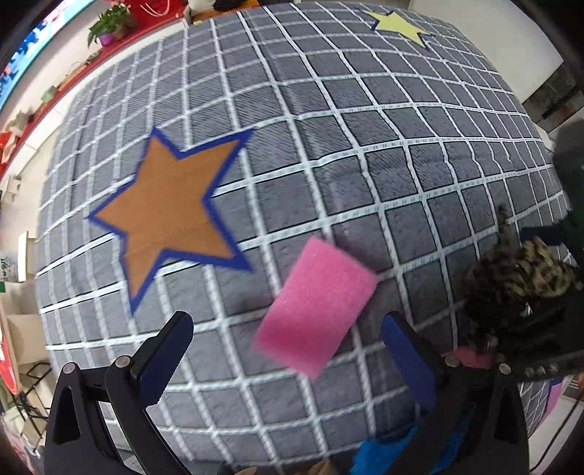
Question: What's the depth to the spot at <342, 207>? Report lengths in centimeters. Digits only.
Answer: 14.9

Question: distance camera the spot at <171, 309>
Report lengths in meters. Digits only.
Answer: 0.146

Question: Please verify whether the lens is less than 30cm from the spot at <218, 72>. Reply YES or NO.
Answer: YES.

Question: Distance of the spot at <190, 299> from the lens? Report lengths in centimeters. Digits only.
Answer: 14.6

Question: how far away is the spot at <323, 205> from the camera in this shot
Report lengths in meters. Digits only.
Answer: 0.150

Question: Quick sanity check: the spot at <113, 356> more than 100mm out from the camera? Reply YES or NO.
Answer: YES.

